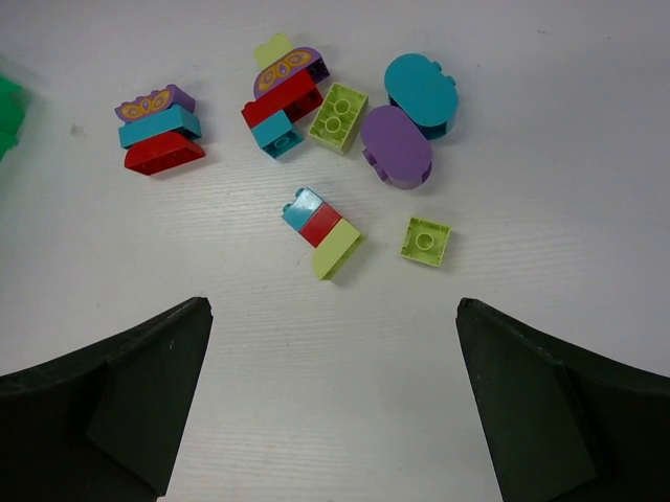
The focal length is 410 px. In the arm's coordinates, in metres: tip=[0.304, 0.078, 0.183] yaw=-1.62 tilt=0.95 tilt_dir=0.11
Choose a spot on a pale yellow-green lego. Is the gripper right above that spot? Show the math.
Pale yellow-green lego: at (340, 243)
Where the gripper would land: (386, 293)
Error right in the picture ≈ -0.030 m
Error up in the picture ≈ 0.039 m
Picture right, in the arm's axes = (cos(yaw), sin(yaw)) = (cos(-1.62), sin(-1.62)) = (-0.049, -0.999)
Picture up, in the arm's axes = (-sin(yaw), cos(yaw)) = (0.999, -0.049)
Move = error right · picture right + error up · picture up = -0.030 · (-0.049, -0.999) + 0.039 · (0.999, -0.049) = (0.040, 0.028) m
Goal = tip + move = (0.304, 0.078) + (0.040, 0.028) = (0.344, 0.106) m
Length of the move = √(0.040² + 0.028²) = 0.049 m
Lined up (within 0.02 m)? 0.049 ≥ 0.02, so no
